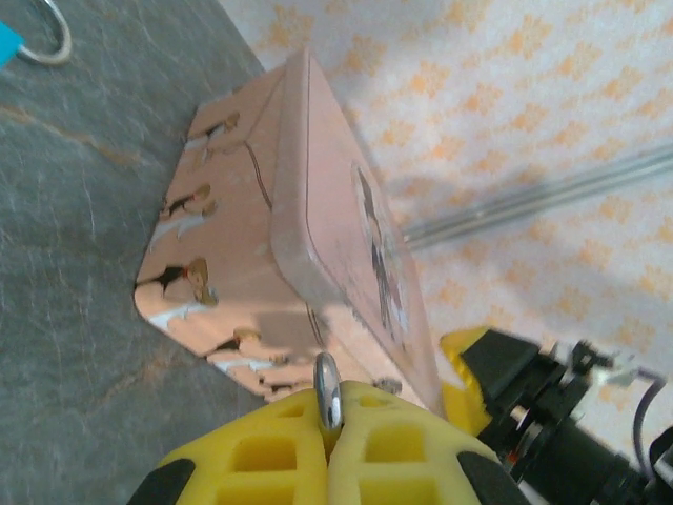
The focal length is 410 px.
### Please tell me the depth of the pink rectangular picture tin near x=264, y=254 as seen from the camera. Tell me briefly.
Maybe 15.5 cm.

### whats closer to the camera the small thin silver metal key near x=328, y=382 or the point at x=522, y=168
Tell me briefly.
Pretty sure it's the small thin silver metal key near x=328, y=382.

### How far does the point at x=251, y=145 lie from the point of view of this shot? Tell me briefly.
Somewhere near 20.7 cm.

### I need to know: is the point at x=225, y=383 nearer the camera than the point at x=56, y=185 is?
No

